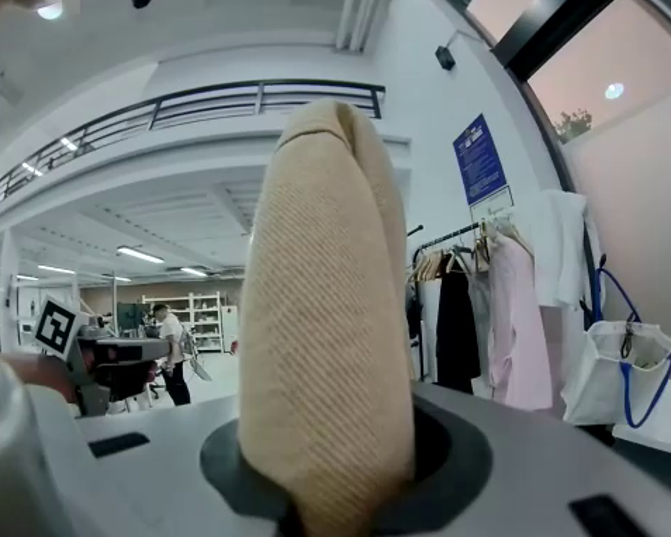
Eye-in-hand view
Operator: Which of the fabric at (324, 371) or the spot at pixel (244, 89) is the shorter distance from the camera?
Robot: the fabric at (324, 371)
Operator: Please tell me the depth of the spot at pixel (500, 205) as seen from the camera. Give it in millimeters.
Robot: roughly 854 millimeters
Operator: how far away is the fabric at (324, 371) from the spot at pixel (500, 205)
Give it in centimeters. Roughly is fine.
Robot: roughly 119 centimeters
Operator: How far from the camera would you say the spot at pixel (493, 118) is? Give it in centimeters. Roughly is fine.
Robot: roughly 79 centimeters
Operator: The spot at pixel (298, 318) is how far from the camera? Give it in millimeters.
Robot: roughly 69 millimeters
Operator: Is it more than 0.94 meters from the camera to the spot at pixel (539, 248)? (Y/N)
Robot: N
